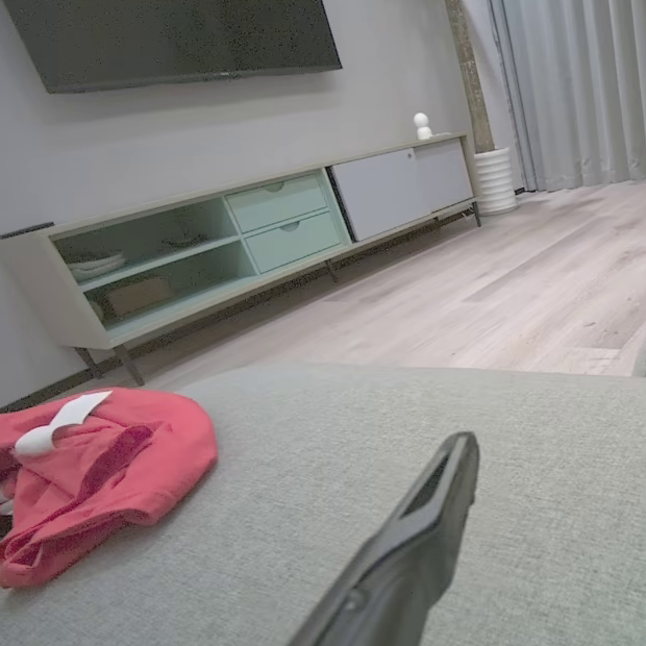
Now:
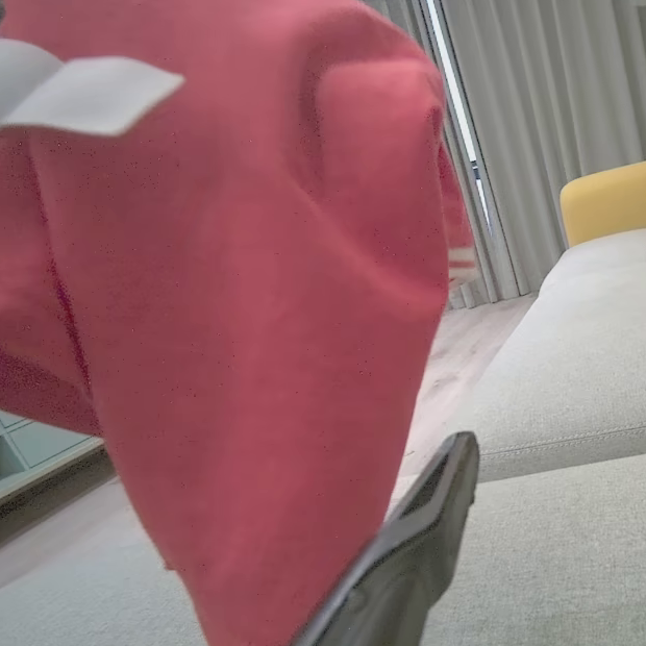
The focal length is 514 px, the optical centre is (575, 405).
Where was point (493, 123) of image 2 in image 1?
out of view
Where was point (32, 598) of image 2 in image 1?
[220, 398]
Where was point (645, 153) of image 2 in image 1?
out of view
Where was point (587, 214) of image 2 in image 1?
out of view
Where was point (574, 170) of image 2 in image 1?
out of view
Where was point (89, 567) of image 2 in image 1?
[277, 377]
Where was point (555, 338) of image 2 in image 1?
out of view
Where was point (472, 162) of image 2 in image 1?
out of view
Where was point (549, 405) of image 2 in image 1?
out of view
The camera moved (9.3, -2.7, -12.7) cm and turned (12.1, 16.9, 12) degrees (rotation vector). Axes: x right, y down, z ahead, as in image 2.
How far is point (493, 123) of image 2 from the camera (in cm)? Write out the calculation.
In image 1: out of view, so can't triangulate
Depth ≈ 325.7 cm
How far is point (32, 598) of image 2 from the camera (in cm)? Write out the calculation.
In image 1: (220, 398)
Lens distortion: too large to triangulate
Depth ≈ 43.1 cm
